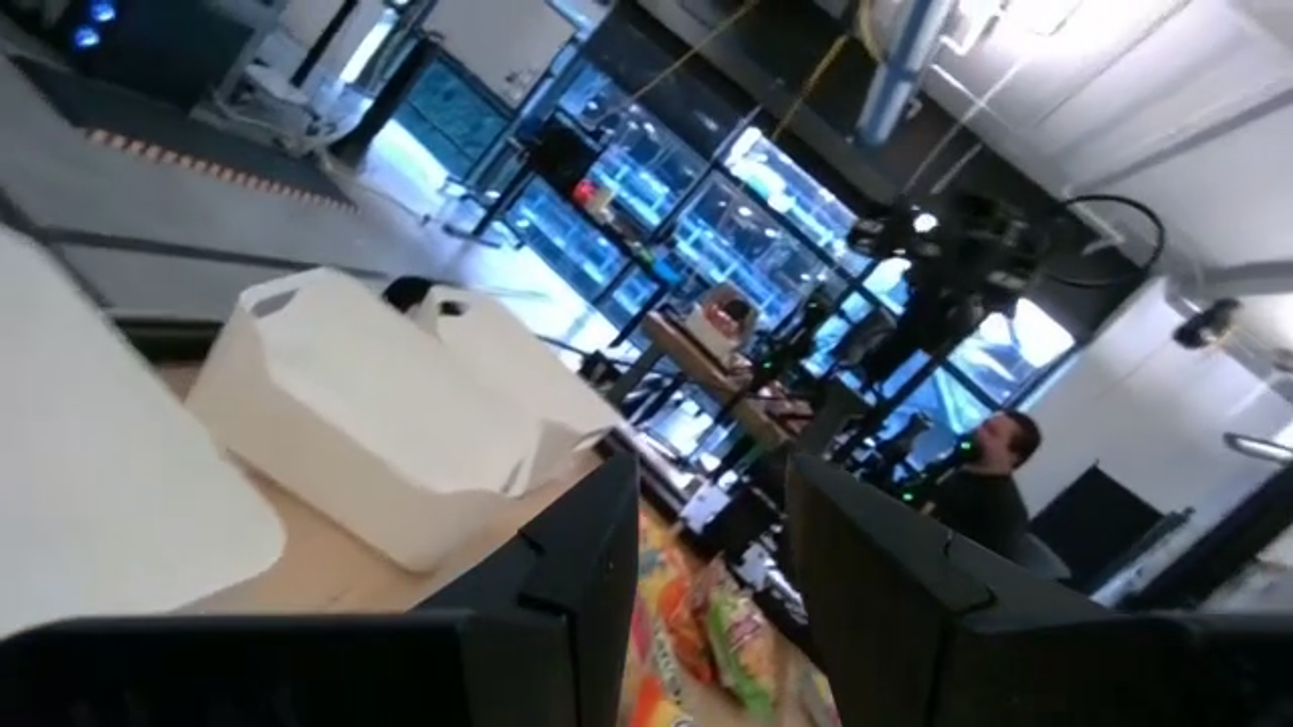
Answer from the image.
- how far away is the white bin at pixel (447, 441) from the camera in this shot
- around 48.7cm
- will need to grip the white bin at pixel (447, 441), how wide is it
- around 17.8cm
